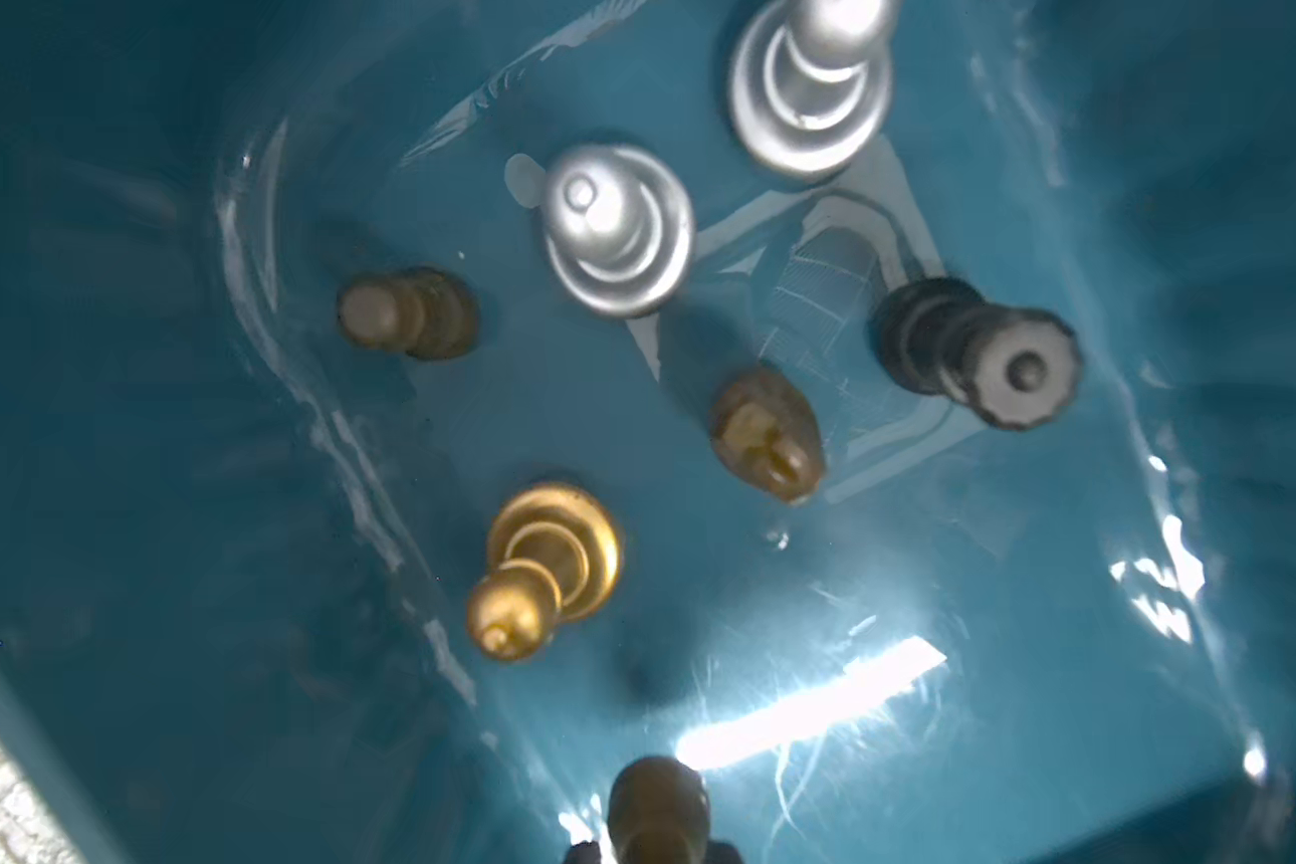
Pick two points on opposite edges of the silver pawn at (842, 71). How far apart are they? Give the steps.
Physical size ~ 2.3 cm
Endpoints: (767, 5), (887, 111)
Apparent size = sqrt((887 - 767)**2 + (111 - 5)**2) = 160 px
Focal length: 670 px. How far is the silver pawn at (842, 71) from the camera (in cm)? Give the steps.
Distance = focal length * physical size / apparent size = 670 * 2.3 / 160 = 9.6 cm
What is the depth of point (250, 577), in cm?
10.8
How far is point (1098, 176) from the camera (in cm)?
10.3
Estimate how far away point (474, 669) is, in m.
0.135
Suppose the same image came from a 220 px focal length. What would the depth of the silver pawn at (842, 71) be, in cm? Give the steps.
Distance = focal length * physical size / apparent size = 220 * 2.3 / 160 = 3.2 cm
